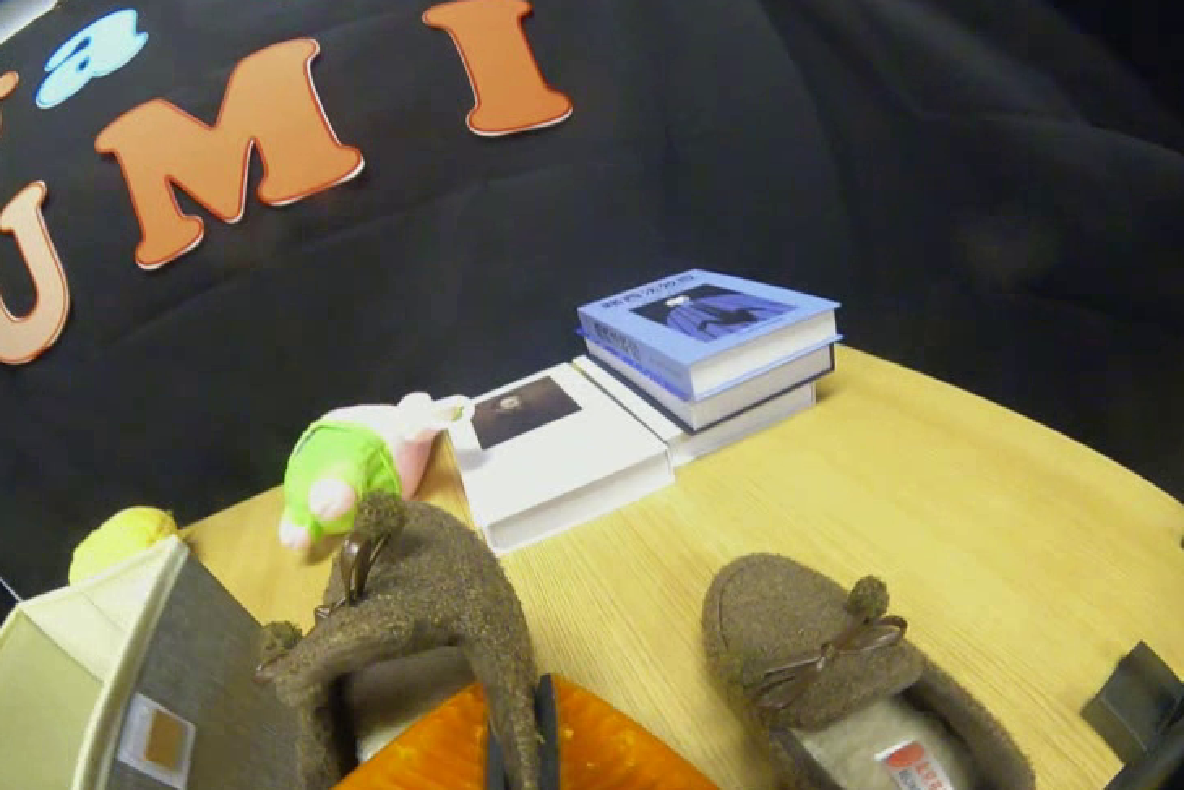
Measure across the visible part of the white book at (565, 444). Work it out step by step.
Actual size ≈ 16.3 cm
Endpoints: (464, 487), (633, 416)
Apparent size = √((633 − 464)² + (487 − 416)²) = 183 px
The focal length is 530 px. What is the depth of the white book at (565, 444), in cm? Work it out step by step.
Distance from the camera = focal length × actual size / apparent size = 530 × 16.3 / 183 = 47.2 cm
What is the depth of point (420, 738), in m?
0.102
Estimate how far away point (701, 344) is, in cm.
38.6
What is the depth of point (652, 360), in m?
0.429
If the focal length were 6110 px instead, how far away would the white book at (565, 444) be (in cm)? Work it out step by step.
Distance from the camera = focal length × actual size / apparent size = 6110 × 16.3 / 183 = 544.2 cm
